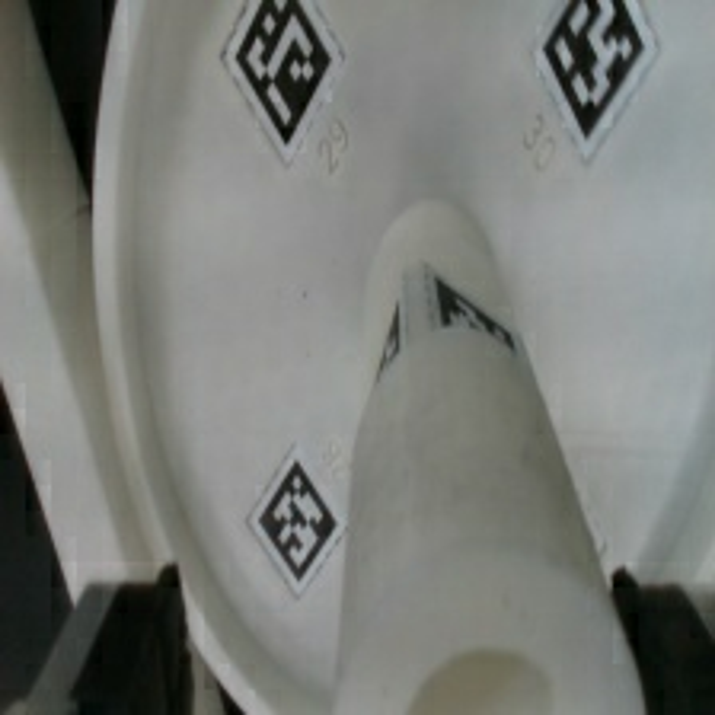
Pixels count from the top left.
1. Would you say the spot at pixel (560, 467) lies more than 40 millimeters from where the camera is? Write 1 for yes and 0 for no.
1
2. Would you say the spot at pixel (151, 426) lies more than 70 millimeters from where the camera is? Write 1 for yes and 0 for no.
1
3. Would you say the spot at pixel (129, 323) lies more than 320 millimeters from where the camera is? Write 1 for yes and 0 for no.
0
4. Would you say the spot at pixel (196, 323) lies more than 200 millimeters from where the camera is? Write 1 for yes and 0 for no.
0
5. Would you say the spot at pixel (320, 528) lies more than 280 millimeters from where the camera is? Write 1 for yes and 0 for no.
0
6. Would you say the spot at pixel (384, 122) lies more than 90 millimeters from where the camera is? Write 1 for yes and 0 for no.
1
